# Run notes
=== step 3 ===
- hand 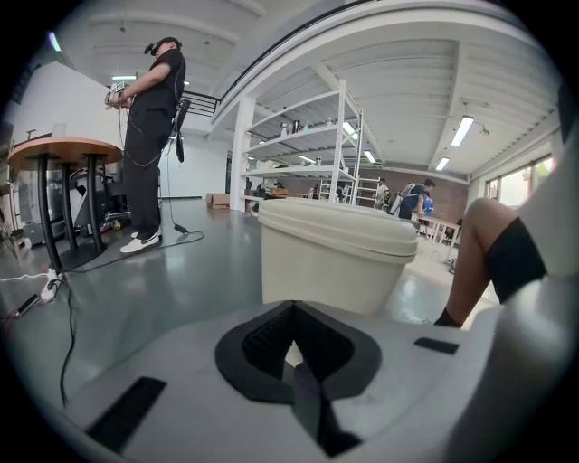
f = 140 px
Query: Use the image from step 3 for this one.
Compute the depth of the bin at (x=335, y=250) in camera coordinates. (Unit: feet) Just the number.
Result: 0.5
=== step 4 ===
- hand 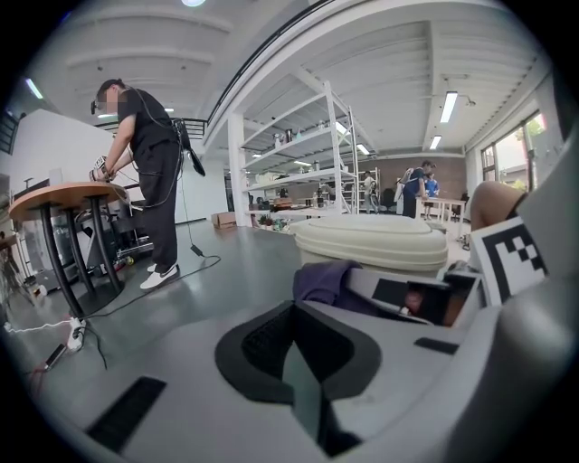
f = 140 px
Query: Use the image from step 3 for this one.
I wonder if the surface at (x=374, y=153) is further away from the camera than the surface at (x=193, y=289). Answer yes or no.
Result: yes
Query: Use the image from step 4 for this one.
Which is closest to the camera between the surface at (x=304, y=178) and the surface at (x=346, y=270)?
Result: surface at (x=346, y=270)
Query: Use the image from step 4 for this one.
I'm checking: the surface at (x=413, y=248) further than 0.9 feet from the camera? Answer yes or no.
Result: no
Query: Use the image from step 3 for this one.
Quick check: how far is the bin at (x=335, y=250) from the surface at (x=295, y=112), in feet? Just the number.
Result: 6.9
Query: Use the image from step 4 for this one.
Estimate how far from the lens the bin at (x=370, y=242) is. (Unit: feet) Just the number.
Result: 0.6
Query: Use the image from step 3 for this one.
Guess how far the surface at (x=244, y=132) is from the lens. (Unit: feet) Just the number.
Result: 7.2
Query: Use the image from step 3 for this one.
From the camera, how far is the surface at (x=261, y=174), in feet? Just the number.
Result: 6.7
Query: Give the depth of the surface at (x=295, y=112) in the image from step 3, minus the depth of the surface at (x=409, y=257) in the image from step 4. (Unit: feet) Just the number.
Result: 4.4
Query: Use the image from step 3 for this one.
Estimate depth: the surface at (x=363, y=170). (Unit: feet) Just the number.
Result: 18.3
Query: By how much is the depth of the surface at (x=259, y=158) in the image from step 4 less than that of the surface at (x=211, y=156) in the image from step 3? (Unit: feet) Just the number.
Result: 8.7
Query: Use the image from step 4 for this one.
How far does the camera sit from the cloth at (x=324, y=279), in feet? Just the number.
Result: 0.5
